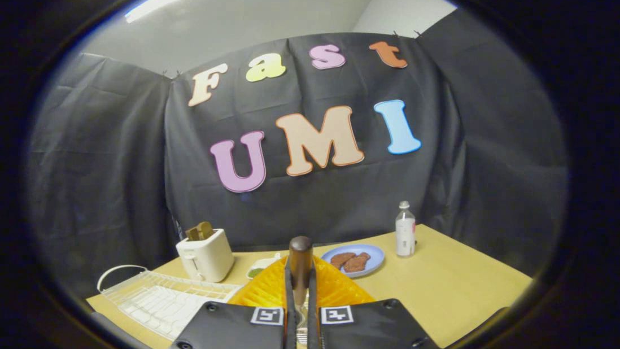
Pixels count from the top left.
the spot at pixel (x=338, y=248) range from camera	58.6 centimeters.
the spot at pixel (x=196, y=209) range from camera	87.3 centimeters.
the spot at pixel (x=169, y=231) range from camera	78.1 centimeters.
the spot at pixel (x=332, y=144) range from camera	83.7 centimeters.
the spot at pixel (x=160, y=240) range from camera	69.6 centimeters.
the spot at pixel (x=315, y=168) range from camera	84.2 centimeters.
